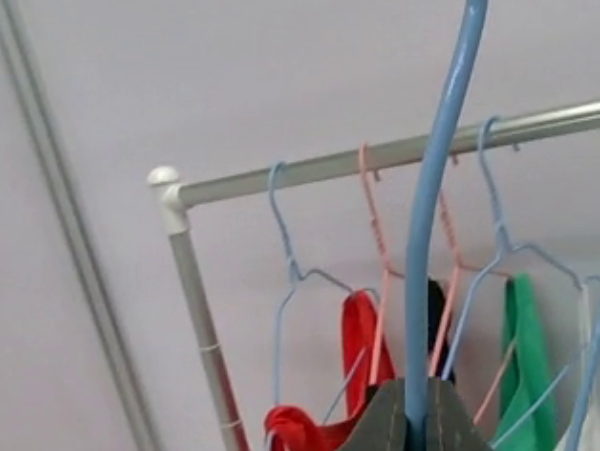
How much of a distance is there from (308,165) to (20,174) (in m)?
0.569

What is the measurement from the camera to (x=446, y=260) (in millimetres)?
798

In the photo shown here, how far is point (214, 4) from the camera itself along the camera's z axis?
0.894m

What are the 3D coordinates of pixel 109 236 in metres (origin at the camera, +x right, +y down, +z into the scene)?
(-0.256, 0.018, 1.084)

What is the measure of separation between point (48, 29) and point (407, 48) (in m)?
0.515

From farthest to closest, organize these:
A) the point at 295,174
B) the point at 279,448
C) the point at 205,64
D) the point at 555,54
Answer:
1. the point at 205,64
2. the point at 555,54
3. the point at 295,174
4. the point at 279,448

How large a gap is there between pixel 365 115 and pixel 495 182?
0.529 ft

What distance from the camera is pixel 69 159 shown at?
1091 mm

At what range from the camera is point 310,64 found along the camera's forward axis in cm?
84.0

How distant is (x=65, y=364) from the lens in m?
1.067

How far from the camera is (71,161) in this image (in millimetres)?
1089

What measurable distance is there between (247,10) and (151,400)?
0.578m

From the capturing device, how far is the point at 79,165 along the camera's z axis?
1.084 metres

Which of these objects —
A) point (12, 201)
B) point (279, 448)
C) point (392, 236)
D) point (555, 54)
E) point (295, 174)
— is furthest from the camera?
point (12, 201)

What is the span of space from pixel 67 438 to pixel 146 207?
335 mm

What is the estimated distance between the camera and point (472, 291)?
0.769m

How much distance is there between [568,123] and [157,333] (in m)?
0.725

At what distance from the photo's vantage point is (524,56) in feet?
2.315

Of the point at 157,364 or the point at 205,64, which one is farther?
the point at 157,364

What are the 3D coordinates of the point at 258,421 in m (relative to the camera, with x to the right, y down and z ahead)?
(-0.055, 0.267, 1.015)

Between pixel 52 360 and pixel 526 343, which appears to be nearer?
pixel 526 343

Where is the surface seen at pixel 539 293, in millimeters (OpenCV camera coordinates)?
(248, 69, 745)

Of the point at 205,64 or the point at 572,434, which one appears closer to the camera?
the point at 572,434
